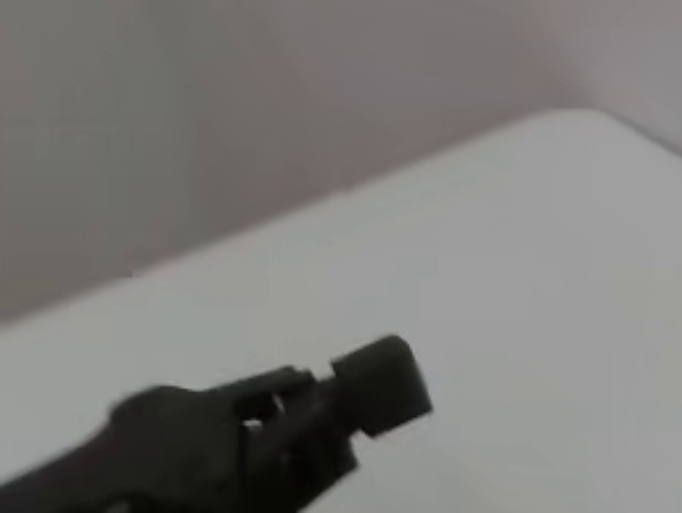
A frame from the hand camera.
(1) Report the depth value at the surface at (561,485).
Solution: 56 cm
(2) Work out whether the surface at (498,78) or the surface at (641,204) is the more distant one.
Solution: the surface at (498,78)
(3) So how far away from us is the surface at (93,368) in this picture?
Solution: 69 cm
